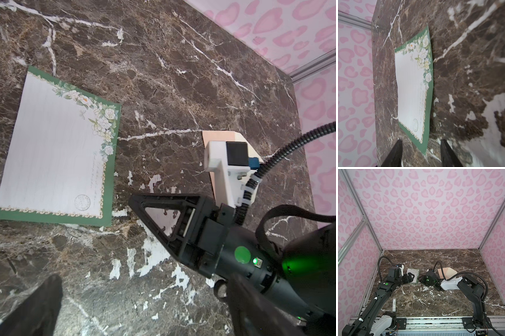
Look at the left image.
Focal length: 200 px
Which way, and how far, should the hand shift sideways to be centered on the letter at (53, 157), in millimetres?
left: 107 mm
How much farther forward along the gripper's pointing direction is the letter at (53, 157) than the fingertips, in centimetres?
16.1 cm
